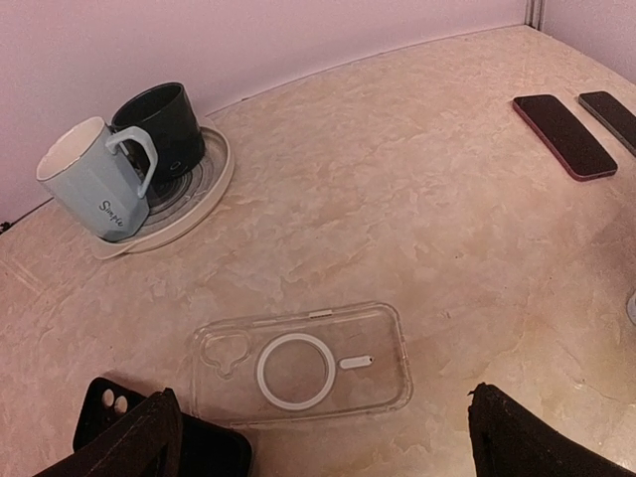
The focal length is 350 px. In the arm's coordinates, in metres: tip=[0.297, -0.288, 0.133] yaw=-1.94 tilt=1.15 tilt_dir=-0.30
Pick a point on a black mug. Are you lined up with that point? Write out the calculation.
Black mug: at (182, 151)
Going straight down, the gripper lands at: (355, 448)
Offset right in the picture ≈ -0.161 m
Offset up in the picture ≈ 0.278 m
Picture right, in the arm's axes = (cos(yaw), sin(yaw)) = (cos(-1.94), sin(-1.94)) = (-0.361, -0.933)
Picture up, in the arm's axes = (-sin(yaw), cos(yaw)) = (0.933, -0.361)
Move = offset right × picture right + offset up × picture up = -0.161 × (-0.361, -0.933) + 0.278 × (0.933, -0.361) = (0.317, 0.050) m
Goal = tip + move = (0.297, -0.288) + (0.317, 0.050) = (0.614, -0.238) m
Distance to move = √(0.317² + 0.050²) = 0.321 m
Lined up (within 0.02 m)? 0.321 ≥ 0.02, so no
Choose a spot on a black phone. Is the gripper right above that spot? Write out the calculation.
Black phone: at (577, 149)
Going straight down, the gripper lands at: (355, 448)
Offset right in the picture ≈ 0.268 m
Offset up in the picture ≈ 0.242 m
Picture right, in the arm's axes = (cos(yaw), sin(yaw)) = (cos(-1.94), sin(-1.94)) = (-0.361, -0.933)
Picture up, in the arm's axes = (-sin(yaw), cos(yaw)) = (0.933, -0.361)
Move = offset right × picture right + offset up × picture up = 0.268 × (-0.361, -0.933) + 0.242 × (0.933, -0.361) = (0.129, -0.337) m
Goal = tip + move = (0.297, -0.288) + (0.129, -0.337) = (0.426, -0.625) m
Distance to move = √(0.129² + (-0.337)²) = 0.361 m
Lined up (within 0.02 m)? 0.361 ≥ 0.02, so no
